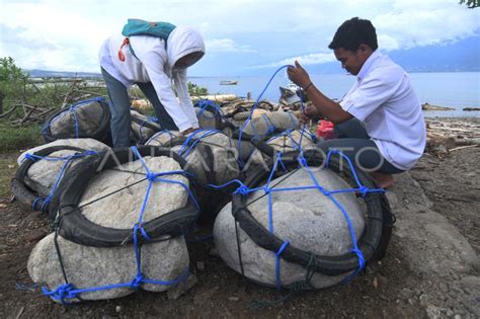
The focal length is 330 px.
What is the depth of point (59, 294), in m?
2.002
